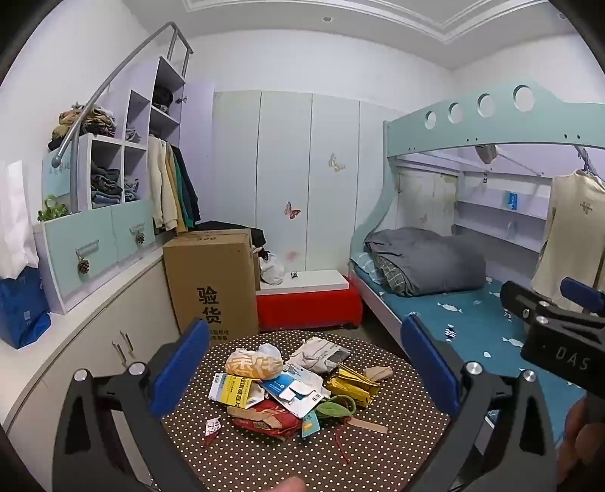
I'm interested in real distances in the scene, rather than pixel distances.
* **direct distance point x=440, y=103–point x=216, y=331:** 1.83 metres
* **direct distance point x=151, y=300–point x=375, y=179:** 1.79 metres
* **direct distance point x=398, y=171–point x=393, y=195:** 0.22 metres
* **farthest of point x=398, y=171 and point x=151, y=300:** point x=398, y=171
